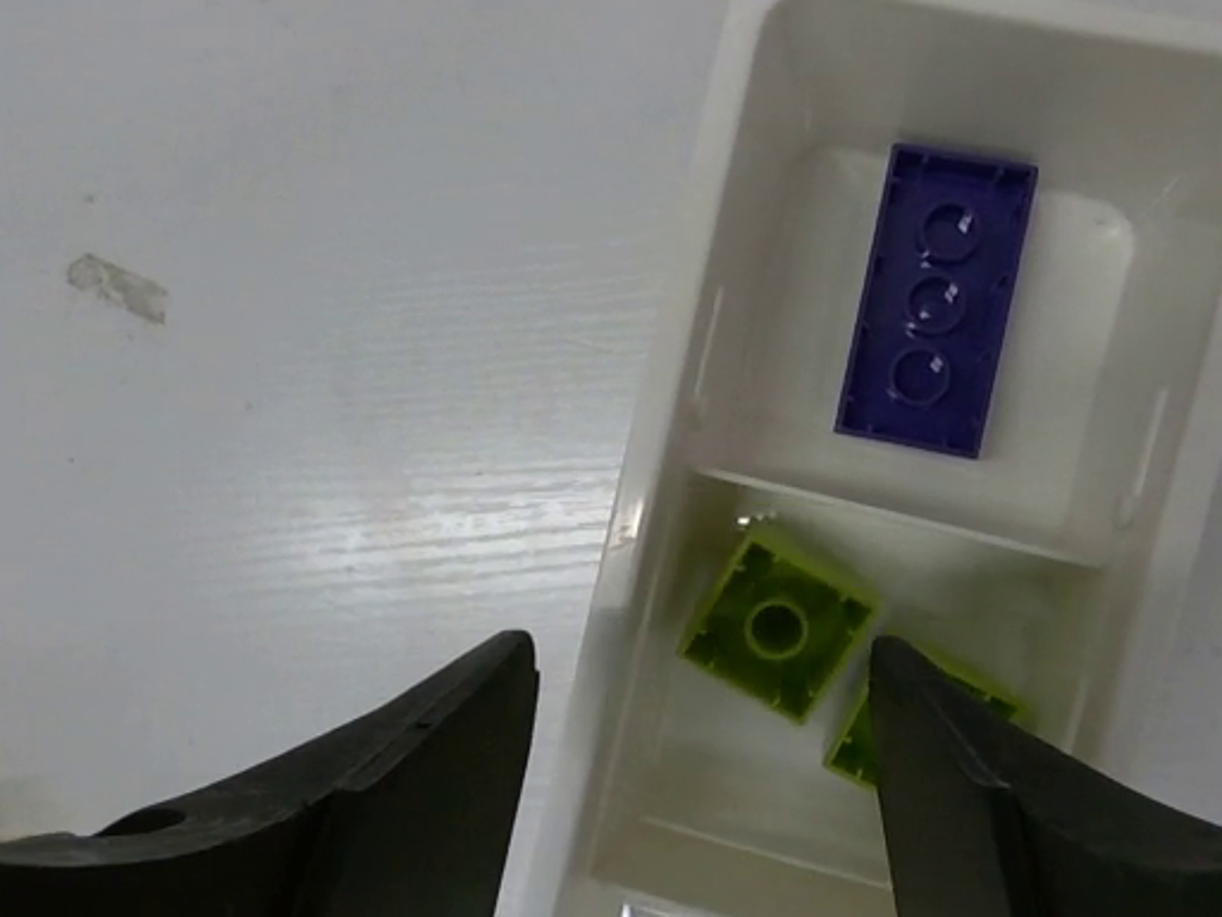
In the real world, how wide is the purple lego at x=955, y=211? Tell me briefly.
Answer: Probably around 3.1 cm.
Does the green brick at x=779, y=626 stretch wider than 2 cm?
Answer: Yes
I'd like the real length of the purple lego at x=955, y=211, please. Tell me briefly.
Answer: Roughly 6.3 cm at its longest.
